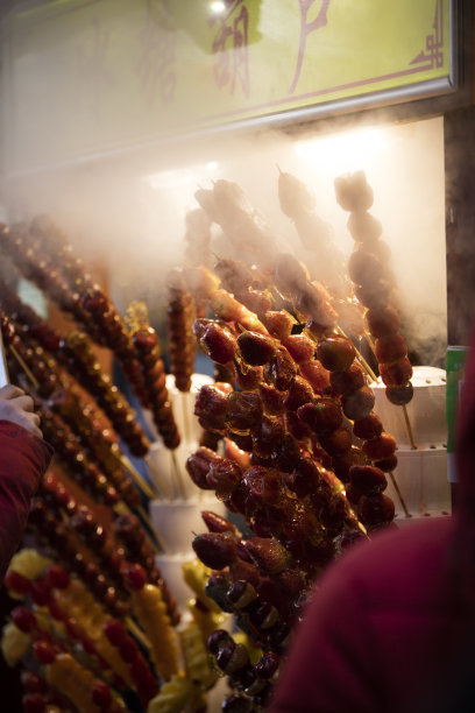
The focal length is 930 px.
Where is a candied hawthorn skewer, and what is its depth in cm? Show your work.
Location: (375, 286)
Edges: (352, 174), (403, 404)
Size in the image = sqrt((403 - 352)^2 + (404 - 174)^2) = 236 px
Actual size: about 21.0 cm
Distance from the camera = focal length * actual size / size in the image = 930 * 21.0 / 236 = 82.8 cm
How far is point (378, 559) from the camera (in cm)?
56.3
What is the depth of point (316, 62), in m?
0.940
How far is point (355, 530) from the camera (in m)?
0.819
